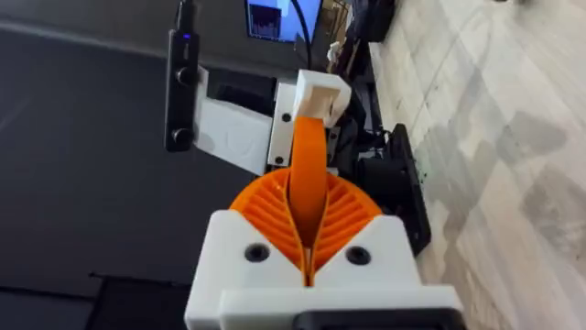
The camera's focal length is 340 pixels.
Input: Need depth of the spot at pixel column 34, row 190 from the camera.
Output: 2.35 metres
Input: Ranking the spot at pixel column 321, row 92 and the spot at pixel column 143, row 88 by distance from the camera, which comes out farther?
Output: the spot at pixel column 143, row 88
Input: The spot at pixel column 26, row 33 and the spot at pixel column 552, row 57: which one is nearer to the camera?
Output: the spot at pixel column 552, row 57
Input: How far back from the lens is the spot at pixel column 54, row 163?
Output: 2.51 metres
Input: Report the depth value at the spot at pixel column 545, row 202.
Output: 0.23 metres
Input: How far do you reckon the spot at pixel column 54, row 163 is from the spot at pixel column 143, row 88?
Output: 1.00 metres
